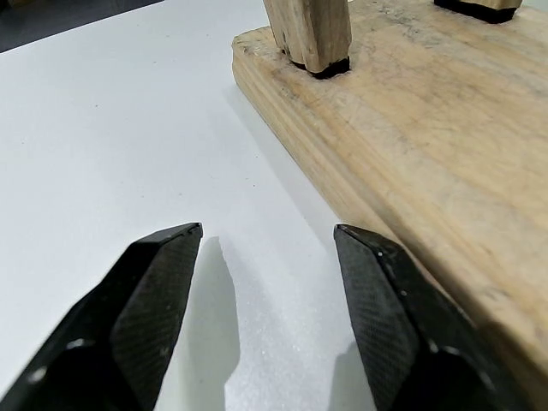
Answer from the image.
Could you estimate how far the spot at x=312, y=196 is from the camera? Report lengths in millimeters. 123 mm
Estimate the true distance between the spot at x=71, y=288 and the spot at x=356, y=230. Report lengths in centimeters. 11.3 cm
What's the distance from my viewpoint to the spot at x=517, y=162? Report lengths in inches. 3.4 in
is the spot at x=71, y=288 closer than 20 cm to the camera Yep
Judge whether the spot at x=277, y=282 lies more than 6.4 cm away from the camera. Yep
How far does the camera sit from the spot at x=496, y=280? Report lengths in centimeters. 6.5 cm
